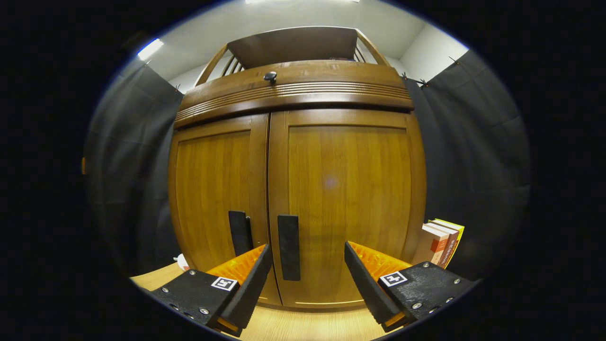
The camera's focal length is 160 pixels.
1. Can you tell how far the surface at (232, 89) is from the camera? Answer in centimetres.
Looks like 26.4 centimetres.
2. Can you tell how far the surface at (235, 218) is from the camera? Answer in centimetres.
Looks like 21.8 centimetres.
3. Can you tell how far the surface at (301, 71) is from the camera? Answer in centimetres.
Looks like 25.3 centimetres.
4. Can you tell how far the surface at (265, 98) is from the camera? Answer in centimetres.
Looks like 25.0 centimetres.
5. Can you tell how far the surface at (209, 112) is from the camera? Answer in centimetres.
Looks like 26.3 centimetres.
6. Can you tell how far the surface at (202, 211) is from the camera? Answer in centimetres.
Looks like 26.3 centimetres.
